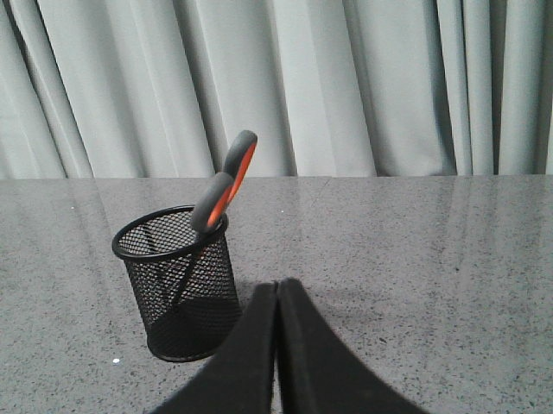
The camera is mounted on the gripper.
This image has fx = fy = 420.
### What's the distance to the point at (195,172) from the camera position? Roughly is fine.
around 76 cm

### How far is the point at (92,158) beyond the point at (220,196) as seen from the camera? Roughly is fine.
around 56 cm

### Tell which is farther away: the point at (178,347) or the point at (352,370).
the point at (178,347)

### quick q: the point at (426,381) under 43 cm from the cam?
yes

### The point at (231,296) — depth? Roughly is fine.
around 35 cm

